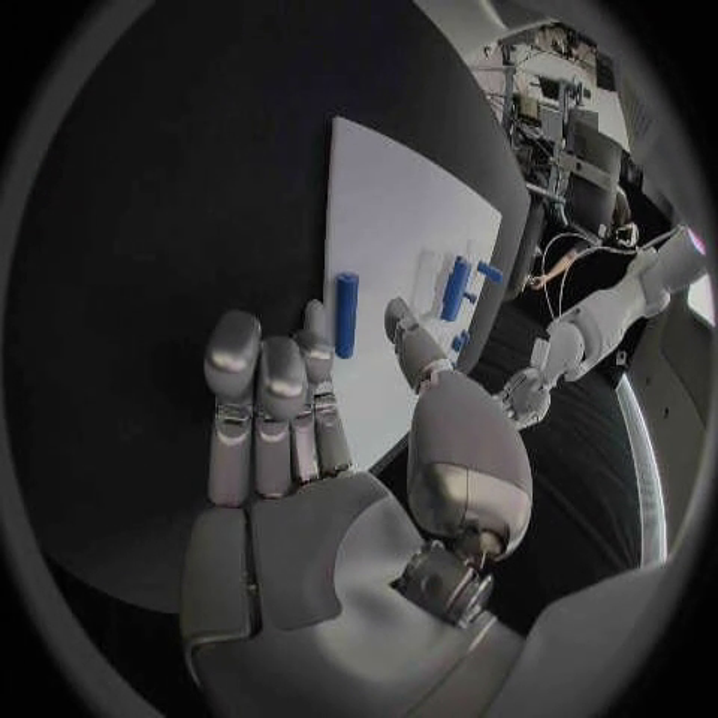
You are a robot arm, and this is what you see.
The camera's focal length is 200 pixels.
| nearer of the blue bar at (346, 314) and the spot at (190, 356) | The spot at (190, 356) |
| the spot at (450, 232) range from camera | 19.4 centimeters |
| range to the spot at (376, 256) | 14.3 centimeters |
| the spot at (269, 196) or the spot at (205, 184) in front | The spot at (205, 184) |
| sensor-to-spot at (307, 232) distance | 10.9 centimeters |
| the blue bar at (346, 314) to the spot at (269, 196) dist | 7.4 centimeters |
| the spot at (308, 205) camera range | 10.1 centimeters |
